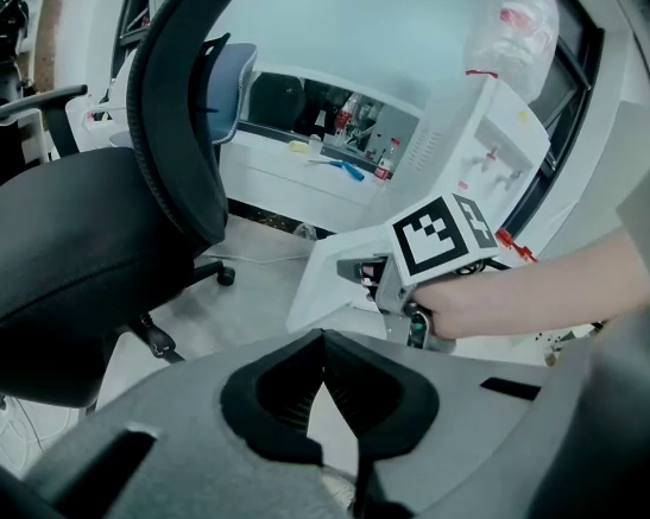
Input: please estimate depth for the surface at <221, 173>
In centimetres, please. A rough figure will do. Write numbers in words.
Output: seventy-five centimetres
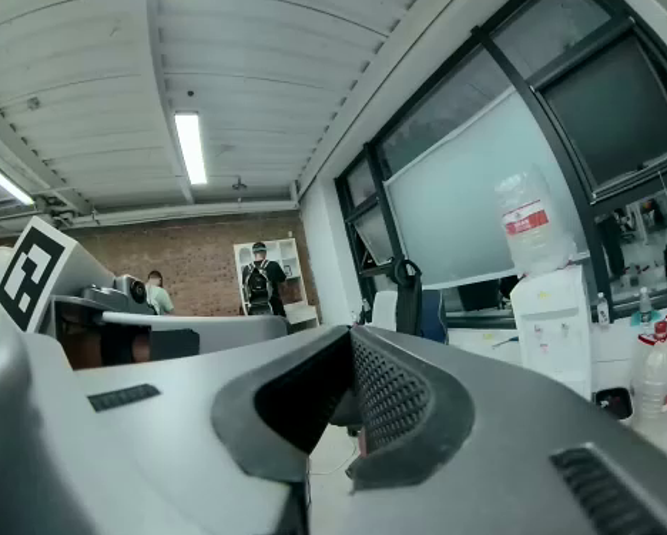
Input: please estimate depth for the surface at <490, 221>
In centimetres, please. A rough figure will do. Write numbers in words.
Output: one hundred thirty-eight centimetres
